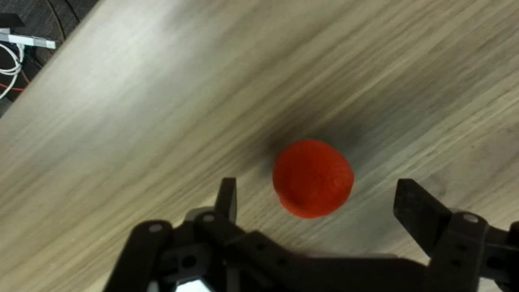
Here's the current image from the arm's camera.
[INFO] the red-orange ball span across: 4.2 centimetres
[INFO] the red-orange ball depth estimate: 15.2 centimetres
